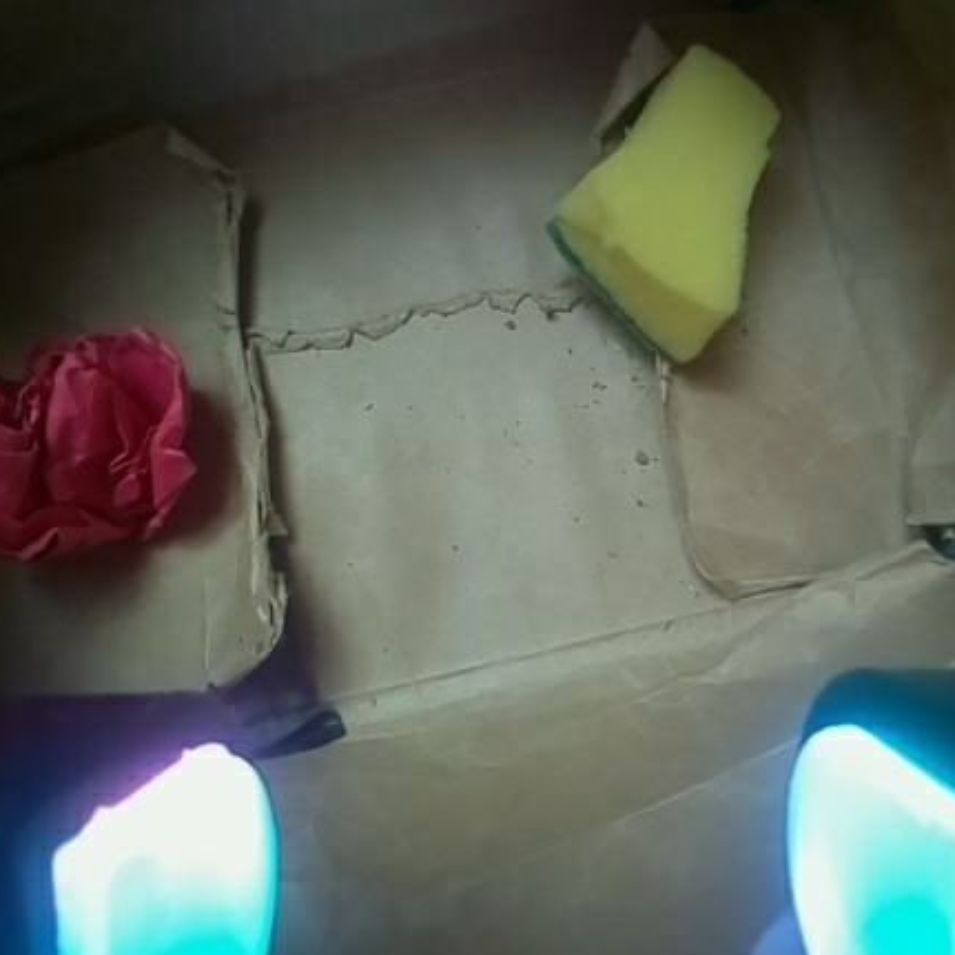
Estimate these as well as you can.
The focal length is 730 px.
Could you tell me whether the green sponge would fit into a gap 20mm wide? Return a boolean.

false

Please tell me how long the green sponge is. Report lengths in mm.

Looks like 61mm.

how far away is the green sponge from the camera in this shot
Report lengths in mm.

Depth: 160mm.

